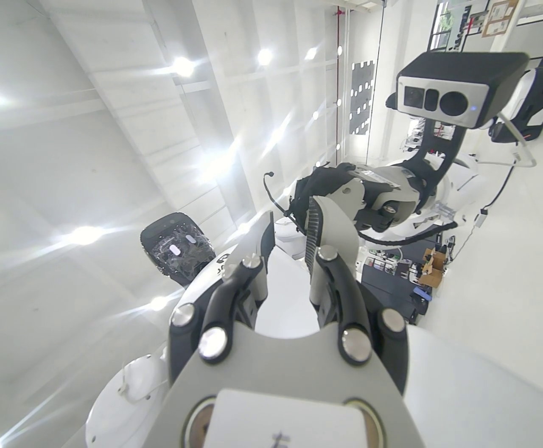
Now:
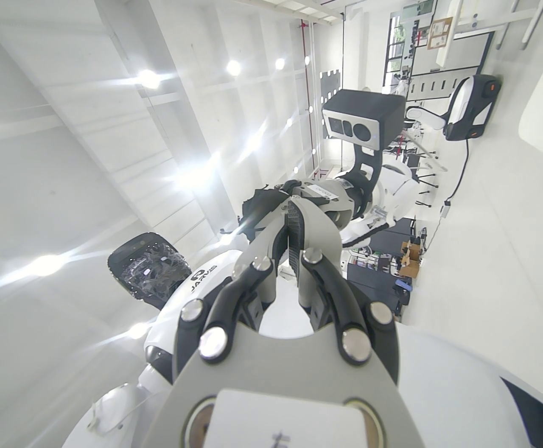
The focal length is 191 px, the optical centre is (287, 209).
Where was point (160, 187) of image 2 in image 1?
[187, 172]
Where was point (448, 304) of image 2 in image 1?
[473, 320]
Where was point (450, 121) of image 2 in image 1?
[499, 120]
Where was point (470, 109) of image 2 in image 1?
[526, 107]
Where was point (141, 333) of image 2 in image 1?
[161, 306]
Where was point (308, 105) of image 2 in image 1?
[336, 97]
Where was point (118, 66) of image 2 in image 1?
[157, 54]
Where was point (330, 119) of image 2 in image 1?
[407, 88]
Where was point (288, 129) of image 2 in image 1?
[314, 122]
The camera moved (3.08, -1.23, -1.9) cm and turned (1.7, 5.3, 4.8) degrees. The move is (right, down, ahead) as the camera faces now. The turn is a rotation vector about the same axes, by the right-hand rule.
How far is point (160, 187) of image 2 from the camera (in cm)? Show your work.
Match in image 1: (187, 172)
Lens distortion: small
Without the rotation = (187, 172) rotated by (-1.7, -5.3, -4.8) degrees = (161, 186)
Shift in x = 161 - 160 = 1 px, too small to triangulate
Estimated depth: about 410.5 cm
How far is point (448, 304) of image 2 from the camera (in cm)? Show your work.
Match in image 1: (473, 320)
Lens distortion: small
Without the rotation = (473, 320) rotated by (-1.7, -5.3, -4.8) degrees = (452, 304)
Shift in x = 452 - 448 = 4 px, too small to triangulate
Estimated depth: about 229.5 cm
